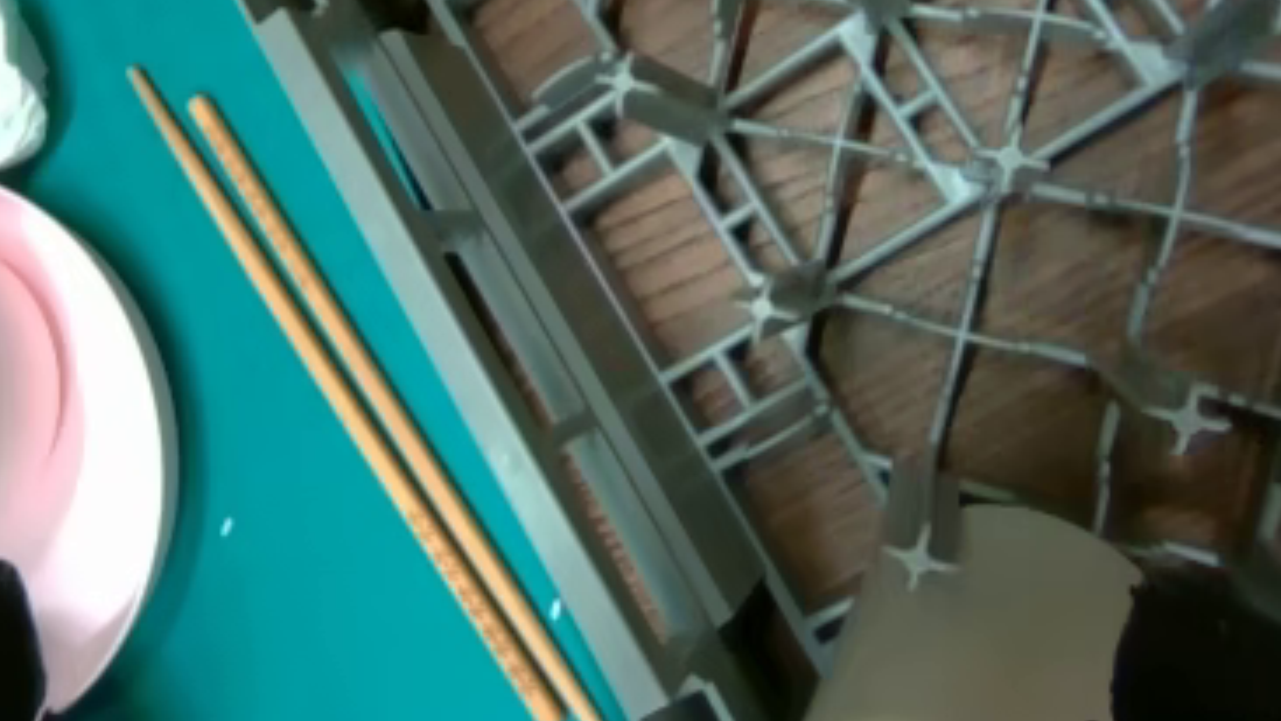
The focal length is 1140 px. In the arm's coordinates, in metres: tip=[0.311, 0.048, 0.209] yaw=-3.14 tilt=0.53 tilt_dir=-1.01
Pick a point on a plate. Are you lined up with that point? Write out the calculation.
Plate: at (85, 561)
Where the gripper would land: (811, 359)
Error right in the image ≈ -0.230 m
Error up in the image ≈ -0.077 m
Image right, in the arm's axes = (cos(yaw), sin(yaw)) = (cos(-3.14), sin(-3.14)) = (-1.000, -0.002)
Image up, in the arm's axes = (-sin(yaw), cos(yaw)) = (0.002, -1.000)
Move = error right × image right + error up × image up = -0.230 × (-1.000, -0.002) + (-0.077) × (0.002, -1.000) = (0.230, 0.077) m
New position = tip + move = (0.311, 0.048) + (0.230, 0.077) = (0.541, 0.125) m
Distance to move = √(0.230² + 0.077²) = 0.243 m
Lined up (within 0.02 m)? 0.243 ≥ 0.02, so no
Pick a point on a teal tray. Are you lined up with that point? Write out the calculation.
Teal tray: at (306, 701)
Where the gripper would land: (811, 359)
Error right in the image ≈ -0.153 m
Error up in the image ≈ -0.114 m
Image right, in the arm's axes = (cos(yaw), sin(yaw)) = (cos(-3.14), sin(-3.14)) = (-1.000, -0.002)
Image up, in the arm's axes = (-sin(yaw), cos(yaw)) = (0.002, -1.000)
Move = error right × image right + error up × image up = -0.153 × (-1.000, -0.002) + (-0.114) × (0.002, -1.000) = (0.153, 0.114) m
New position = tip + move = (0.311, 0.048) + (0.153, 0.114) = (0.464, 0.162) m
Distance to move = √(0.153² + 0.114²) = 0.191 m
Lined up (within 0.02 m)? 0.191 ≥ 0.02, so no
